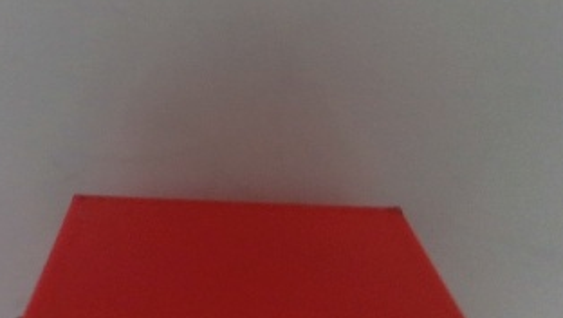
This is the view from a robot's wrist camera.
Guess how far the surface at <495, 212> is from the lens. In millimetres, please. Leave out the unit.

149

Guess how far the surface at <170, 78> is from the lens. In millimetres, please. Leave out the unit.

134

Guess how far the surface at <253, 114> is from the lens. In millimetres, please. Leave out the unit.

138

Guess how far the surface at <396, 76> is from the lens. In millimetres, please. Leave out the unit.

139

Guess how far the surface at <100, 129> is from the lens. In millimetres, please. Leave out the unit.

136

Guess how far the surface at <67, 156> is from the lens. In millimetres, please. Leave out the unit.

137

